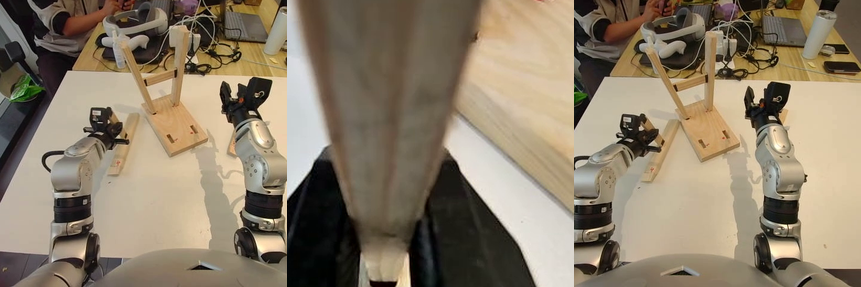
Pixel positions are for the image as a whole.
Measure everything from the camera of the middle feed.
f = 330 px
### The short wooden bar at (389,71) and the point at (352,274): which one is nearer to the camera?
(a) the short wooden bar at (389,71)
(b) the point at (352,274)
(a)

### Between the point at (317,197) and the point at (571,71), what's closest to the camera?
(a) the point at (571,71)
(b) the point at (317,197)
(b)

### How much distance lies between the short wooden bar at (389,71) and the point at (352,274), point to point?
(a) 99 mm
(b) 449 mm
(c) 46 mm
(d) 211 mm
(c)

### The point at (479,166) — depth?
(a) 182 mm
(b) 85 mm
(a)

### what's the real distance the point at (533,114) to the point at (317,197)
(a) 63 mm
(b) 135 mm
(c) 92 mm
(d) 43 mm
(b)

